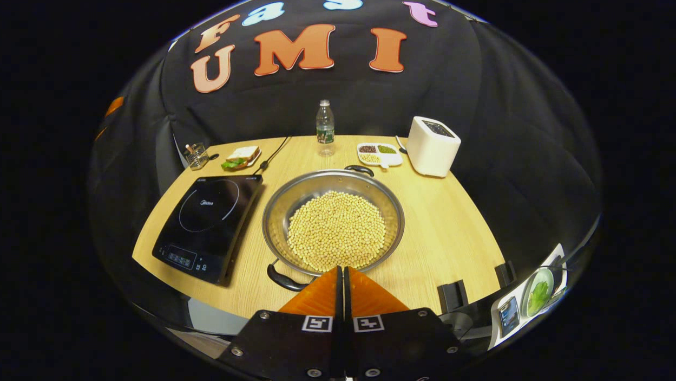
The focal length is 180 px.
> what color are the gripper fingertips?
Orange
> Work out how far the sandwich seen at (242, 156) is from the camera's viewpoint.
0.557 m
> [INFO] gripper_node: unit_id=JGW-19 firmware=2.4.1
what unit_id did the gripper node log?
JGW-19
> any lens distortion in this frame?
Yes, strong fisheye with dark corners
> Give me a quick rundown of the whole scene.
A gripper faces a table holding a wide metal pan full of small round beans. Around the pan are a flat cooktop, a sandwich, a plastic bottle, a divided dish and a boxy appliance. Cut-out letters hang on the dark cloth behind.
